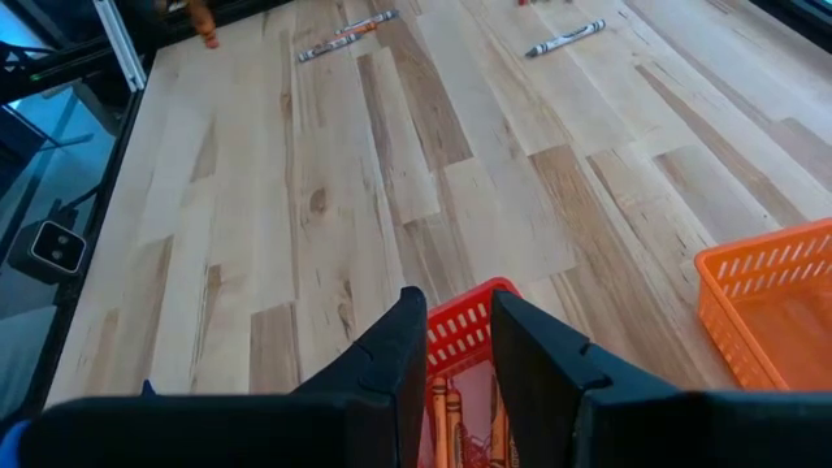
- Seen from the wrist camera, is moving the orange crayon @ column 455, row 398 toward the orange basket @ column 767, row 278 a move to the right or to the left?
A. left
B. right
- B.
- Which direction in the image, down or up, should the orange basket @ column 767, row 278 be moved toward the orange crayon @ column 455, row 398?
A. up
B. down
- B.
